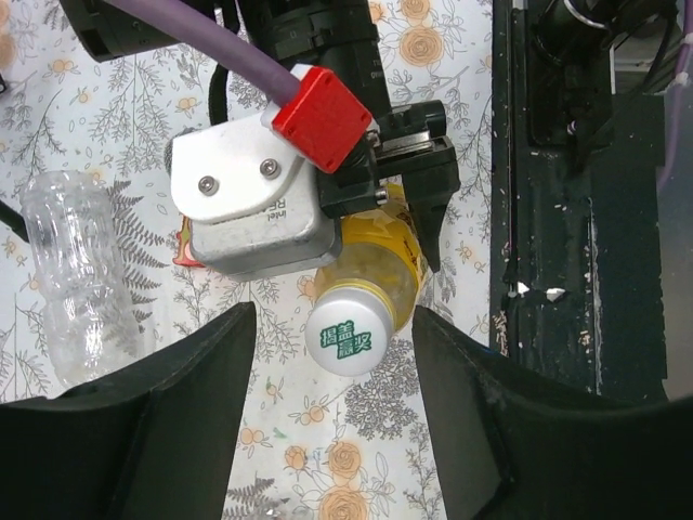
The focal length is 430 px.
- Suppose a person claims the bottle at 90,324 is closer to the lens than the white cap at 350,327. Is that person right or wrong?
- Wrong.
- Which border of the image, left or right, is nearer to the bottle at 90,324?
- Left.
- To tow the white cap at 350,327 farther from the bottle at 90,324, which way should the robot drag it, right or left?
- Right.
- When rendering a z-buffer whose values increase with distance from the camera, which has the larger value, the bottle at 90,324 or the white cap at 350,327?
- The bottle.
